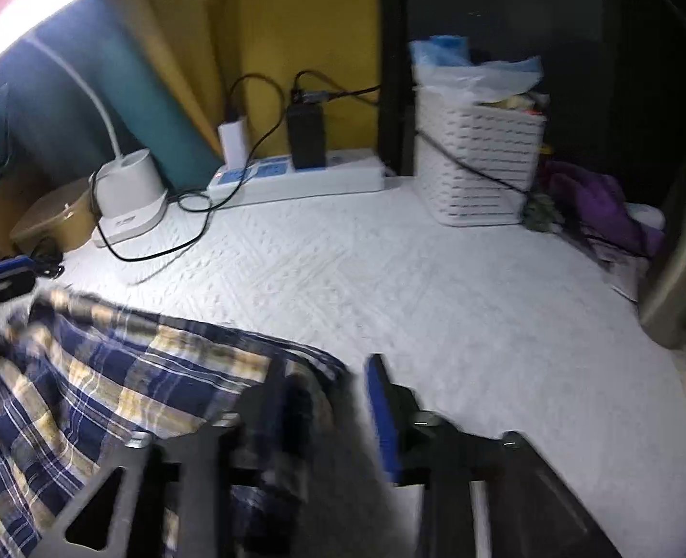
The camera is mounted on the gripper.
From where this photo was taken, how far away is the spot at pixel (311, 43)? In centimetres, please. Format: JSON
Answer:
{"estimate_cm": 22.5}
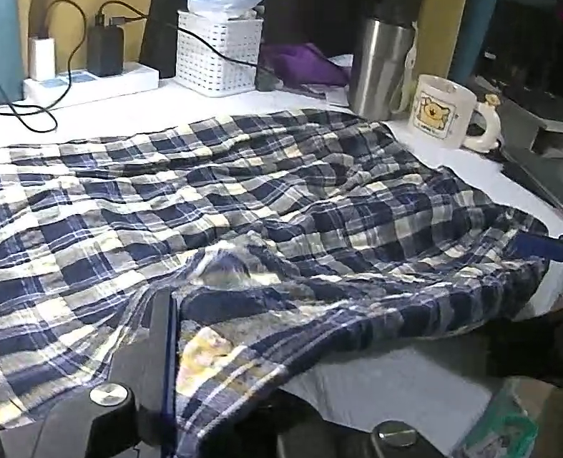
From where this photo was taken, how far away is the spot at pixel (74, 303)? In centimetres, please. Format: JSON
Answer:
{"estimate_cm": 23.6}
